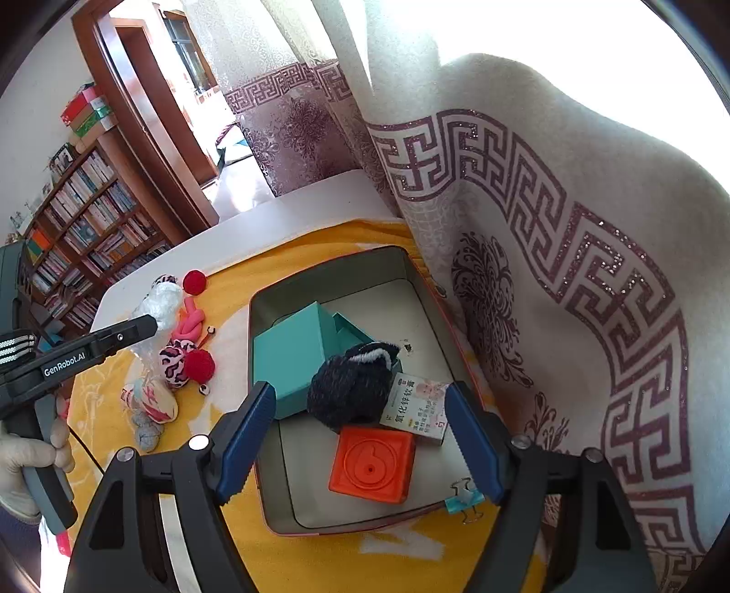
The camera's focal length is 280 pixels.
Measured from the camera, the point at (220, 256) is 0.461 m away.
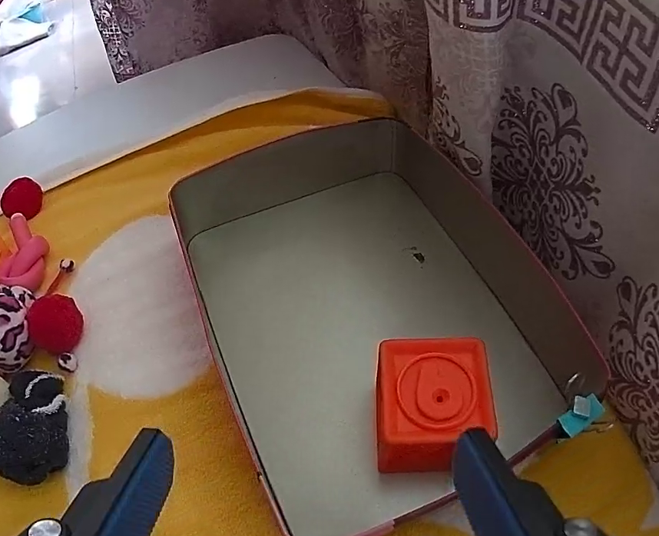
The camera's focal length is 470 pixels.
Measured from the camera, the point at (229, 125) is 0.407 m away.
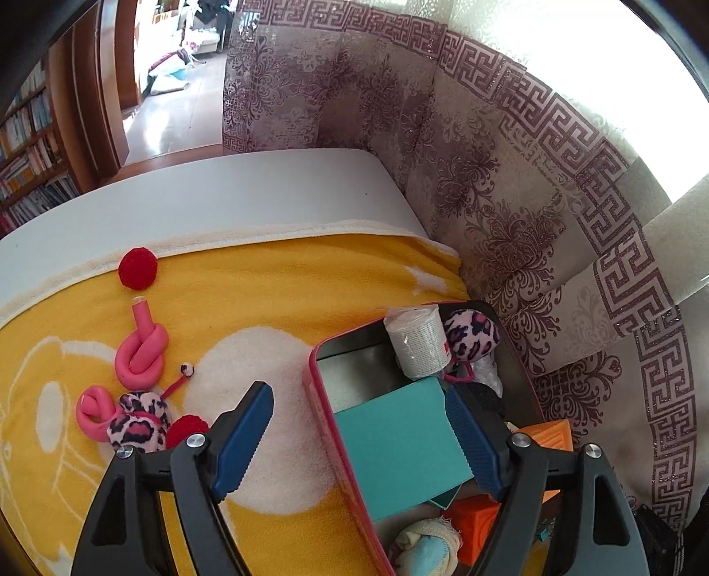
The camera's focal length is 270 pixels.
Measured from the camera, the point at (381, 488) is 0.144 m away.
